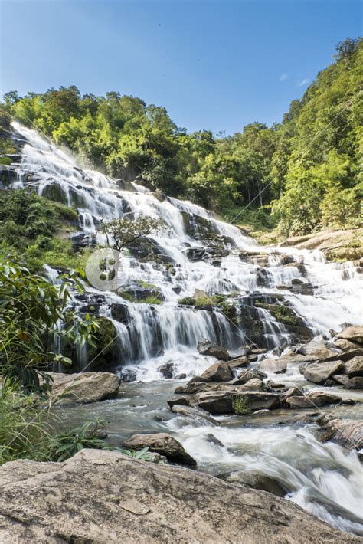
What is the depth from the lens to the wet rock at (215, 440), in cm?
419.5
